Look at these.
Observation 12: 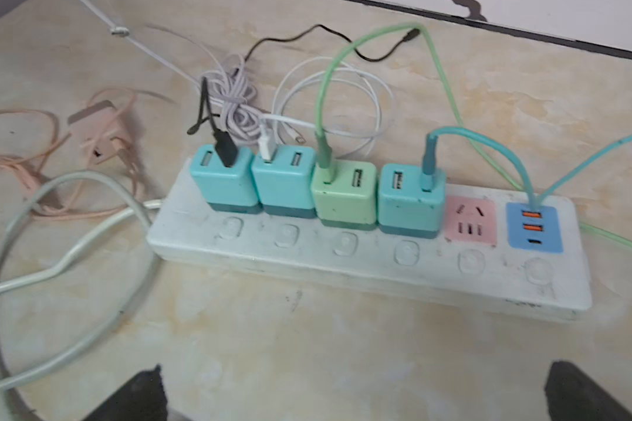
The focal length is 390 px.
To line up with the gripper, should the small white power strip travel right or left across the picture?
Left.

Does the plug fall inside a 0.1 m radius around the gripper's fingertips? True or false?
False.

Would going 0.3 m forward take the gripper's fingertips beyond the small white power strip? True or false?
True.

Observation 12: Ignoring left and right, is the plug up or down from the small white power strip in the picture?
Up.

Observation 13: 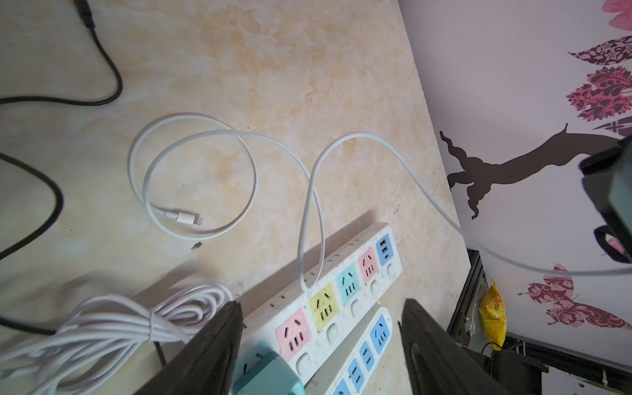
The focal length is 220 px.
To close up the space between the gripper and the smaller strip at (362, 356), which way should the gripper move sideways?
Right.

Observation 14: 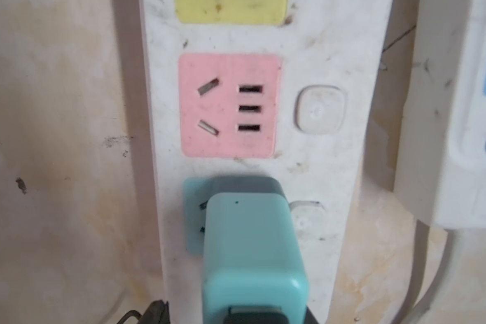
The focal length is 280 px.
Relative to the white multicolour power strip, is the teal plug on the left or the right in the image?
Left.

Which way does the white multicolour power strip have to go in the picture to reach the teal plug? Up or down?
Down.

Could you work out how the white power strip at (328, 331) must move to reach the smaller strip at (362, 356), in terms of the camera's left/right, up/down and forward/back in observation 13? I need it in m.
Right by 0.044 m, down by 0.048 m and forward by 0.032 m.

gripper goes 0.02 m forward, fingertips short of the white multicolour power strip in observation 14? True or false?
True.

